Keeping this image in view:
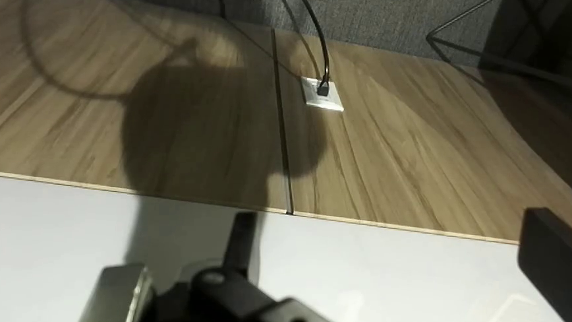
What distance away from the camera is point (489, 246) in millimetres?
666

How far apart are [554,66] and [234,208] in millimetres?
1212

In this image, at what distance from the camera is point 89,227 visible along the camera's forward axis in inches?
22.58

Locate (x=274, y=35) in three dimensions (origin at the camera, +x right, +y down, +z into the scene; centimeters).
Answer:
(-3.0, -33.7, 131.5)

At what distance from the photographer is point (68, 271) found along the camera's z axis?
0.515 meters

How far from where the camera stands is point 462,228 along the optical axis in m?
0.685

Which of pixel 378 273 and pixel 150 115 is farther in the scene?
pixel 150 115

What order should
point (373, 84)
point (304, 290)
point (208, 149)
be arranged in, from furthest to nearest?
1. point (373, 84)
2. point (208, 149)
3. point (304, 290)

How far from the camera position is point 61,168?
649 mm

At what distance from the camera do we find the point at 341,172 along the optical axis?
29.99 inches

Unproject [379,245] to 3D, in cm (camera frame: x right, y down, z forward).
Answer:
(12.4, 11.2, 63.0)

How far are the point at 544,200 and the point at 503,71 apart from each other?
2.391 feet

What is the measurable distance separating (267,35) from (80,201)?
2.694 feet

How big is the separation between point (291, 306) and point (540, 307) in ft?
1.975

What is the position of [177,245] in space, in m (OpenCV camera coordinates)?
(-0.128, 0.100, 0.574)

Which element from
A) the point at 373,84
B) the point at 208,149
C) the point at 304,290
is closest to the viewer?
the point at 304,290

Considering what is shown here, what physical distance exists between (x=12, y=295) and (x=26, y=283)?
0.018 metres

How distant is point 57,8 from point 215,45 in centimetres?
38.5

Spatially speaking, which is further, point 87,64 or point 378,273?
point 87,64

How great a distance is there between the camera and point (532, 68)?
141.5 centimetres

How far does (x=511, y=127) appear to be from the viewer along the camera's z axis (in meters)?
1.043

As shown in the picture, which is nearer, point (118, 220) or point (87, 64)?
point (118, 220)

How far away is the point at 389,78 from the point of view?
1.177 metres
